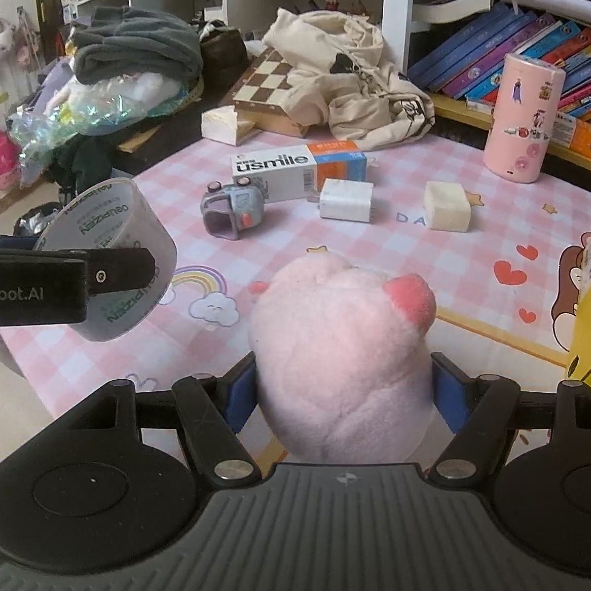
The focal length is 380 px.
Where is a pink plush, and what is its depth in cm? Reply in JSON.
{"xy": [338, 333], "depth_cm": 10.7}
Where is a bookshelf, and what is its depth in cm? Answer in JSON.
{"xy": [448, 109], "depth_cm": 54.6}
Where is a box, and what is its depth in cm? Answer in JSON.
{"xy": [285, 173], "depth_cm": 38.4}
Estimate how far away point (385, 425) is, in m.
0.10
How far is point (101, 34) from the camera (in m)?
0.40
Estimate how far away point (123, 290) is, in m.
0.15
